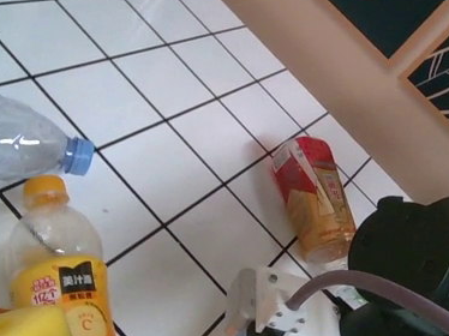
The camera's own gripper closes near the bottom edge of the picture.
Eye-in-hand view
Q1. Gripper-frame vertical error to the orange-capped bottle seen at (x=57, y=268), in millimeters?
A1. down: 131

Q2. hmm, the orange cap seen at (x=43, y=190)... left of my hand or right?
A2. left

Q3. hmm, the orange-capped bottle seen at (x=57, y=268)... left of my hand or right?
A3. left

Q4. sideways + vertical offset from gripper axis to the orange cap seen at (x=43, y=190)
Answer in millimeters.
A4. left: 196; down: 110

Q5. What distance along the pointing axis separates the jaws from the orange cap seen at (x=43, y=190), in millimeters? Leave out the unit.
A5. 241

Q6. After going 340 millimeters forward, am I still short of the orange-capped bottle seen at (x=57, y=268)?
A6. no

